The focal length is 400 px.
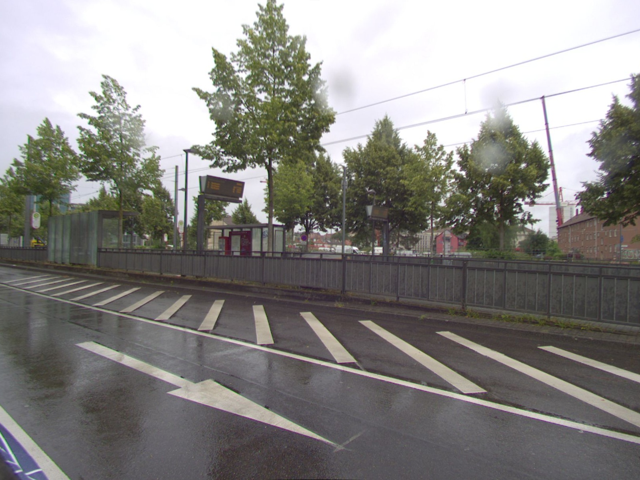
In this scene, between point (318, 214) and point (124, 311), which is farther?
point (318, 214)

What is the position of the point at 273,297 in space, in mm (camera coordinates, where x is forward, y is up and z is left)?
(10441, -1466, 1225)

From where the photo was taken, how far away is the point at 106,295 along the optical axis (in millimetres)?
12042

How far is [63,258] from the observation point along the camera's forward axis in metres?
21.7

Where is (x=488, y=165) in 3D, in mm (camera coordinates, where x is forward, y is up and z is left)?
(28041, 5073, -11814)

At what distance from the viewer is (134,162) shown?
1763 cm

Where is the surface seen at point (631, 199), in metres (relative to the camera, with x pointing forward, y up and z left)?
(26.10, 2.59, -20.25)

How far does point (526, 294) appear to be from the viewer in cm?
687

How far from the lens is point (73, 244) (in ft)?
69.3

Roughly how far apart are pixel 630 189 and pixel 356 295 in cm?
2376

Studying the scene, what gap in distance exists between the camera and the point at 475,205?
30386 millimetres

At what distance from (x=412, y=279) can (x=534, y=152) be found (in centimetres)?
2472

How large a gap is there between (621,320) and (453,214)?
27.1 meters

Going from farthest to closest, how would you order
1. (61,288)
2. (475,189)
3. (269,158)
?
(475,189)
(61,288)
(269,158)

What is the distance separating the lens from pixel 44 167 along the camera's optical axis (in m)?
25.1

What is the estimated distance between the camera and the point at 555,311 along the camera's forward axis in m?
6.63

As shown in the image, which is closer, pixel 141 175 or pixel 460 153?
pixel 141 175

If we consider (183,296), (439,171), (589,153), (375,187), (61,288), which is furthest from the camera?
(375,187)

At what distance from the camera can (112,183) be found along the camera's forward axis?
61.6 ft

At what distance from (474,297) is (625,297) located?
7.31 feet

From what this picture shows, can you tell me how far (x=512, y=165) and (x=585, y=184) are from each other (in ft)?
15.5

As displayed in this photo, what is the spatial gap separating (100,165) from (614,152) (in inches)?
1129
